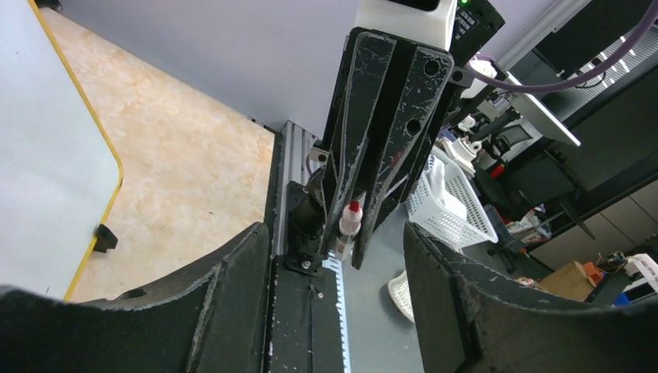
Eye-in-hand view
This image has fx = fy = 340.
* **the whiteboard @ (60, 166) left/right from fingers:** Left 25 centimetres
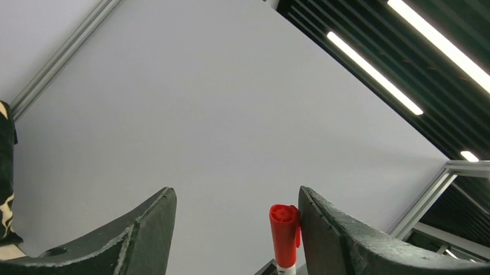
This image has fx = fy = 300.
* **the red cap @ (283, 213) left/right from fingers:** Right 2 centimetres
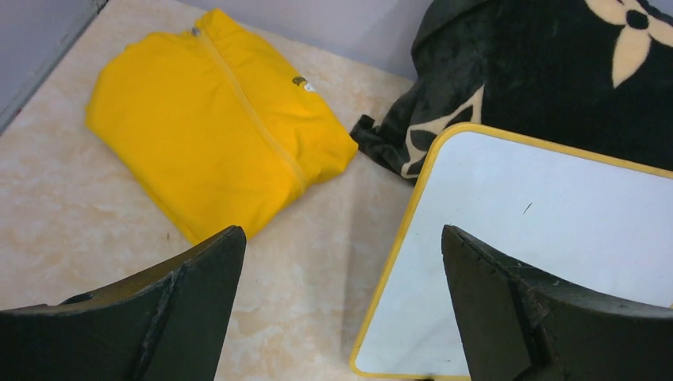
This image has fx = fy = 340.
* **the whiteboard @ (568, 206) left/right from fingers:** Right 18 centimetres
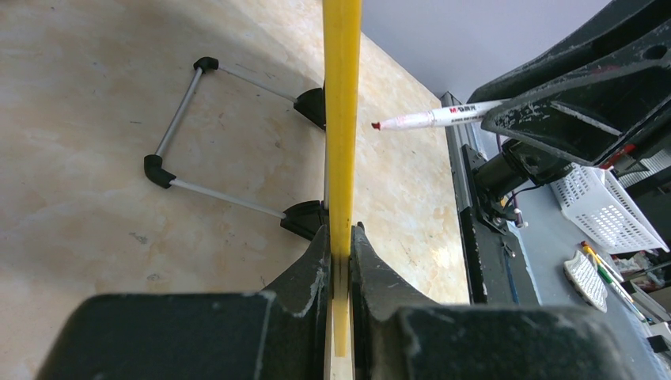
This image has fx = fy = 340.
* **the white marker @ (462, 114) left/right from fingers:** Right 6 centimetres
